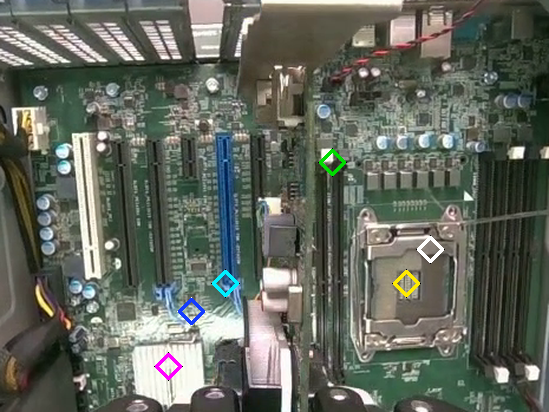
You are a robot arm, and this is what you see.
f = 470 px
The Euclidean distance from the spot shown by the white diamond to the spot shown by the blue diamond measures sixteen centimetres.
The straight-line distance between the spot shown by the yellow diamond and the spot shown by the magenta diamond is sixteen centimetres.
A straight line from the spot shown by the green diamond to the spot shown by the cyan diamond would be ten centimetres long.
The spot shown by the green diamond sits twenty-seven centimetres from the camera.
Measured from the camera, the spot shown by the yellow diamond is thirty-one centimetres away.
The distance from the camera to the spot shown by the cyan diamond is twenty-nine centimetres.
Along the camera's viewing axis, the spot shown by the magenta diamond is twenty-nine centimetres out.
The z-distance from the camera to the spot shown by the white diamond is thirty centimetres.
